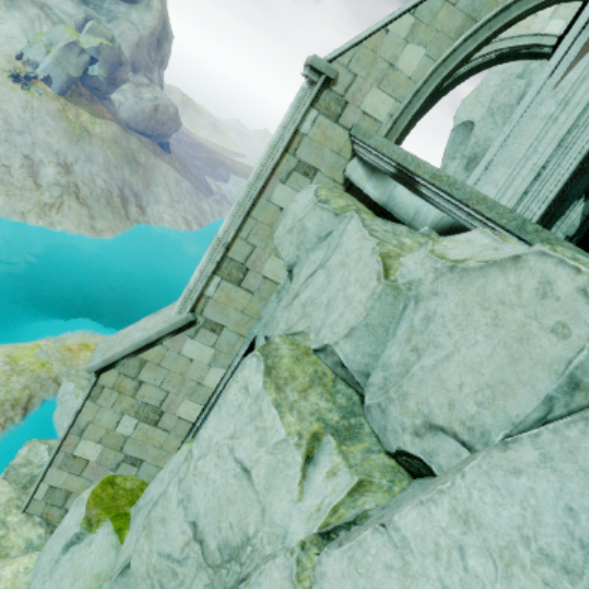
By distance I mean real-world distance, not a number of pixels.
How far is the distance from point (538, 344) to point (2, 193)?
33887 millimetres

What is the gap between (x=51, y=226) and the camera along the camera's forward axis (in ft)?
103

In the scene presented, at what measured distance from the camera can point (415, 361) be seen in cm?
370

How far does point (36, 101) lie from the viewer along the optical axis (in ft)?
107

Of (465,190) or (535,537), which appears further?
(465,190)

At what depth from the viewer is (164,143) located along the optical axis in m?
46.0

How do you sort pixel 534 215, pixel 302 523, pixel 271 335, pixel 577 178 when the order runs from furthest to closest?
pixel 577 178 → pixel 534 215 → pixel 271 335 → pixel 302 523

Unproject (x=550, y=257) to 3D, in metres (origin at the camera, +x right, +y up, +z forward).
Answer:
(1.58, 0.24, 2.91)

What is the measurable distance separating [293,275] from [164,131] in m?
43.0

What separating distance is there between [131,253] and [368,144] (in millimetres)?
32005

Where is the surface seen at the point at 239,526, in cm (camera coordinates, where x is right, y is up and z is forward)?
(-39, -165, 382)

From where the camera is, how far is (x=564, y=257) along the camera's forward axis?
9.31 feet

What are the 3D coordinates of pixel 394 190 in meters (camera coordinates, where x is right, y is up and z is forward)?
(1.37, 1.45, 6.36)

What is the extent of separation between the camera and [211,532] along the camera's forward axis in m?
4.04

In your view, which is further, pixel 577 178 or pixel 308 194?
pixel 577 178

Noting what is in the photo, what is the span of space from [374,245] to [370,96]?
3.94m

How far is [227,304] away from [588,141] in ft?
22.5

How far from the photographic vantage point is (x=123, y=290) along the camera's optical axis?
34.9m

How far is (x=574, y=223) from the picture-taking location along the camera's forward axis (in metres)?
13.5

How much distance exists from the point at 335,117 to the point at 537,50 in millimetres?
7353

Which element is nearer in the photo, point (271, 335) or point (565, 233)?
point (271, 335)

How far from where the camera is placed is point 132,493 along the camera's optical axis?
811cm

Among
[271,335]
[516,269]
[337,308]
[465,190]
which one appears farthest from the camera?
[271,335]
